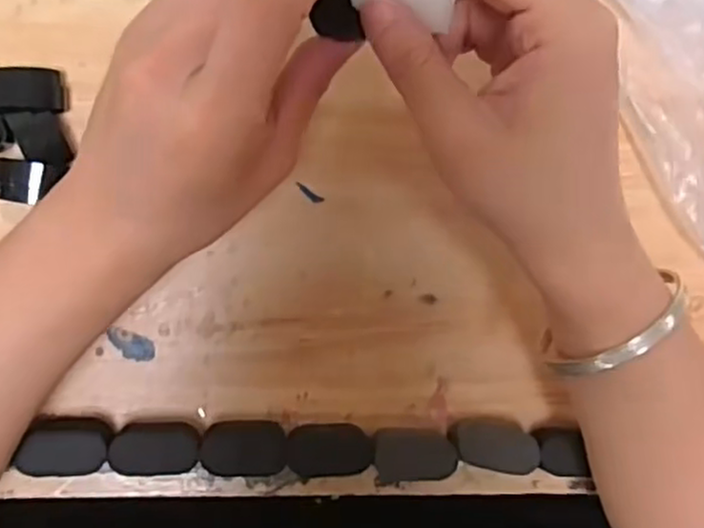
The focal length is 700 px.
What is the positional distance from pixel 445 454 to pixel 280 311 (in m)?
0.10

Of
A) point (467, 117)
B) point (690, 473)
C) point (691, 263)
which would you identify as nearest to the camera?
point (467, 117)

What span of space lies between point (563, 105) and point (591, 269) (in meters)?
0.06

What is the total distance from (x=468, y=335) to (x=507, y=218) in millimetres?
118

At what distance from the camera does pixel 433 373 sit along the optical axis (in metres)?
0.34

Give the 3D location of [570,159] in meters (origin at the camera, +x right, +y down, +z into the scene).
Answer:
(0.069, -0.033, 0.221)

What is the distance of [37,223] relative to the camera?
0.24 metres

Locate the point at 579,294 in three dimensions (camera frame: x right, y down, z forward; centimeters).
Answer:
(7.5, 0.9, 23.8)

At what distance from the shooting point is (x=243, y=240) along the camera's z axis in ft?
1.05

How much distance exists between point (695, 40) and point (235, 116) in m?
0.25

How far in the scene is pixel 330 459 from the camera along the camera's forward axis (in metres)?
0.32

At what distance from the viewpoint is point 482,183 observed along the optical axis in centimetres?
22.7

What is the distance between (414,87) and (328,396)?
0.16m

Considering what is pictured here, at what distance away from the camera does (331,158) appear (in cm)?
32.6

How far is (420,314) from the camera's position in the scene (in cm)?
33.5

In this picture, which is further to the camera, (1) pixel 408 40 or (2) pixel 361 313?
(2) pixel 361 313

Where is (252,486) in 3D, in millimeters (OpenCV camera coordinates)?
(-45, 97, 322)

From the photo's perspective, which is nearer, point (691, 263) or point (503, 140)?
point (503, 140)

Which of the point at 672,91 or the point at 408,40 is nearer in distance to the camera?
the point at 408,40

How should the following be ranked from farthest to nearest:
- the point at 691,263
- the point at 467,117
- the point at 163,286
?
the point at 691,263
the point at 163,286
the point at 467,117

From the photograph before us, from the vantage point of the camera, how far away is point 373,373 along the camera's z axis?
0.33 metres

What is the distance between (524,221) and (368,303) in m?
0.11

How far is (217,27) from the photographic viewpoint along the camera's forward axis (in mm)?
182
